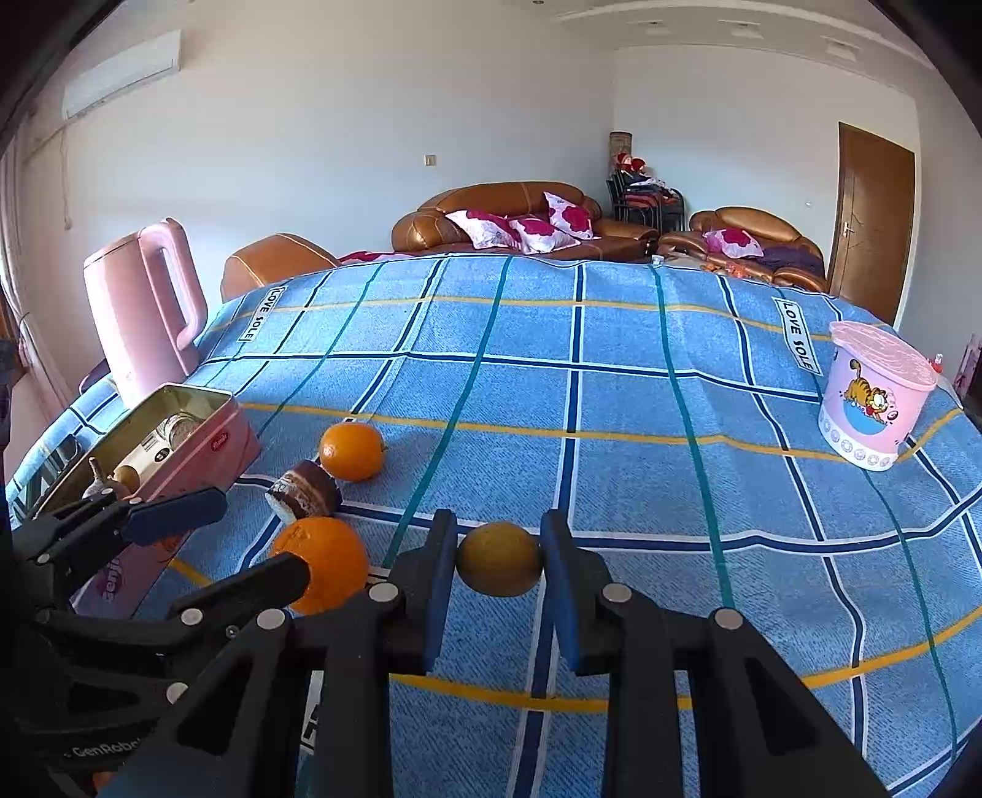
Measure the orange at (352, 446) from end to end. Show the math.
Actual span ≈ 3.4 cm
Edges: (347, 480), (356, 422)
Apparent span = √((356 - 347)² + (480 - 422)²) = 59 px
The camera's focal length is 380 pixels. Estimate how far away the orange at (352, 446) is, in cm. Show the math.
Depth = focal length · actual span / apparent span = 380 · 3.4 / 59 = 21.9 cm
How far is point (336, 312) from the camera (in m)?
0.380
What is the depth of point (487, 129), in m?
2.386
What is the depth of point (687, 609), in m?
0.131
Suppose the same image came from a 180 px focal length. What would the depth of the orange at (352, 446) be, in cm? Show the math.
Depth = focal length · actual span / apparent span = 180 · 3.4 / 59 = 10.4 cm
